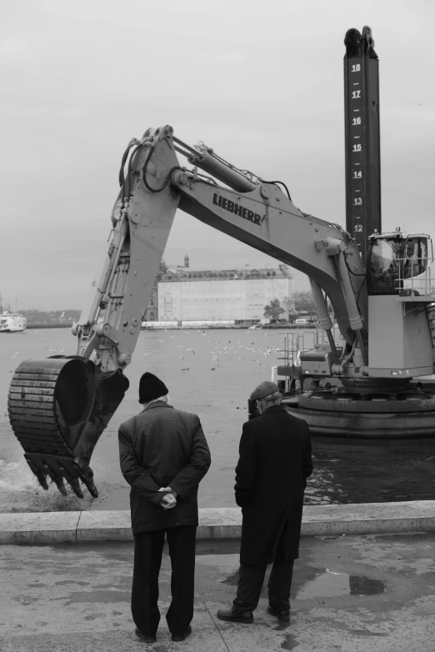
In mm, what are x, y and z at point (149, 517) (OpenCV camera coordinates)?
(-421, 1185, 5066)

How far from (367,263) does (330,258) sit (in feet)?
3.41

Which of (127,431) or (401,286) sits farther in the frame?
(401,286)

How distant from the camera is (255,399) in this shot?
17.9 ft

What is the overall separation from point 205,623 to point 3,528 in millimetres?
2577

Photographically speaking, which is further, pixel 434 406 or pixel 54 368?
pixel 434 406

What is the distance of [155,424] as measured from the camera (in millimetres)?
5145

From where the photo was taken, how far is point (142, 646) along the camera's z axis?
4883 millimetres

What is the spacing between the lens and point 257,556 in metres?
5.30

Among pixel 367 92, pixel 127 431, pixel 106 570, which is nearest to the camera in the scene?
pixel 127 431

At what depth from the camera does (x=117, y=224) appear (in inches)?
516

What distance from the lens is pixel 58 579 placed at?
609 cm

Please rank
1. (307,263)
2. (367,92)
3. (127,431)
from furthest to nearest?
(367,92), (307,263), (127,431)

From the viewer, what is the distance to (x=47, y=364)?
1026 cm

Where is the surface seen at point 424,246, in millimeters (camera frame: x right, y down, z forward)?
(4810, -1849, 19000)

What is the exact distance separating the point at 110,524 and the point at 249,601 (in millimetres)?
2285

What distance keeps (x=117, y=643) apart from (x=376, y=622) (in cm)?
167

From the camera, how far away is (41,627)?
5.11 m

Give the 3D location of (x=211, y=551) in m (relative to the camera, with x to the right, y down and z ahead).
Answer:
(-0.05, 1.91, 6.95)

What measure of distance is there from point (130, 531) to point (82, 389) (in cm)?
375

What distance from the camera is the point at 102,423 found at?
10734 millimetres

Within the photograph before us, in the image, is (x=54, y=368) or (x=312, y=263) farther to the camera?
(x=312, y=263)

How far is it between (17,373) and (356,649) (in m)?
6.58
